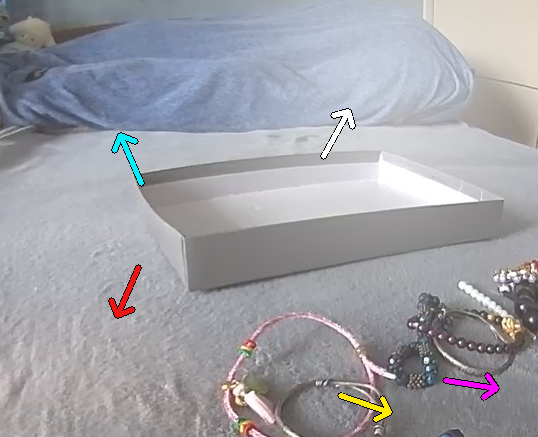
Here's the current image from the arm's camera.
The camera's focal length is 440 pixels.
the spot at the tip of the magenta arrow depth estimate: 7.0 inches
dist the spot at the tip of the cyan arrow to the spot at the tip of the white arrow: 22.0 inches
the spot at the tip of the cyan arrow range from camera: 35.7 inches
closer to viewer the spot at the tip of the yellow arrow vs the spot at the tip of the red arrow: the spot at the tip of the yellow arrow
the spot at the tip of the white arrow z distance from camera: 43.4 inches
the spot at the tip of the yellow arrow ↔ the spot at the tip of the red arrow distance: 6.2 inches
